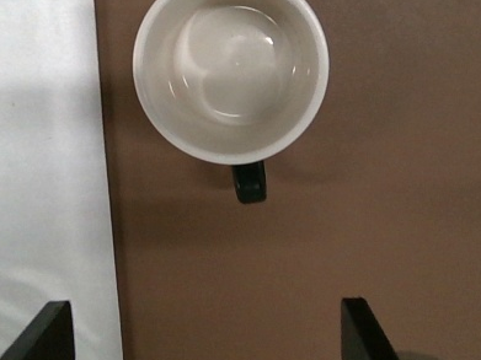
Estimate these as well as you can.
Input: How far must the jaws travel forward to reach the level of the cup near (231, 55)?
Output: Approximately 16.1 cm.
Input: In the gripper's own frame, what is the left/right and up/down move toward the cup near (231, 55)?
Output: Right by 0.8 cm / up by 9.3 cm.
